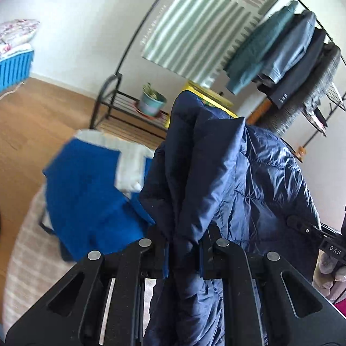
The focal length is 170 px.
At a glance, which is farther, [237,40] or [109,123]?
[109,123]

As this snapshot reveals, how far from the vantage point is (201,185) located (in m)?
0.086

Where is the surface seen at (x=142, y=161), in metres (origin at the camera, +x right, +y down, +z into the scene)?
(-0.056, -0.022, 0.303)

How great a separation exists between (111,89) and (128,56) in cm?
25.9

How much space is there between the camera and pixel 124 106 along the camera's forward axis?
3.190 feet

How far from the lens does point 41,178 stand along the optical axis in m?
0.589

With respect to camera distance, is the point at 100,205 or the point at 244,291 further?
the point at 100,205

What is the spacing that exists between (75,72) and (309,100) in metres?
1.646

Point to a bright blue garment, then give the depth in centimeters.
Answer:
(85, 186), 23.1 centimeters

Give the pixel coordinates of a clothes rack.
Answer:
(120,61)

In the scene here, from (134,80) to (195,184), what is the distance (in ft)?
3.862

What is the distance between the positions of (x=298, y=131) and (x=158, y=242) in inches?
70.34

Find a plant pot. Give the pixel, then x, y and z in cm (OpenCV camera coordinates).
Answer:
[152,102], at (-11.0, -37.3, 82.3)

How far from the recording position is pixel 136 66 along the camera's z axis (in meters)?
0.956

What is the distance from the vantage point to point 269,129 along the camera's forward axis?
763 millimetres

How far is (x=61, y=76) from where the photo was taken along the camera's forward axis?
40.52 inches

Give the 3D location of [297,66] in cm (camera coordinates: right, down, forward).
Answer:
(56.3, -49.4, 48.2)

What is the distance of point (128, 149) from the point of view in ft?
1.033

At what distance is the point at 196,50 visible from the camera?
666 mm

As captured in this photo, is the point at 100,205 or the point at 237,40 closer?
the point at 100,205

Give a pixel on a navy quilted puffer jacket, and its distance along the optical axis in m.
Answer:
(225, 173), 0.084 m
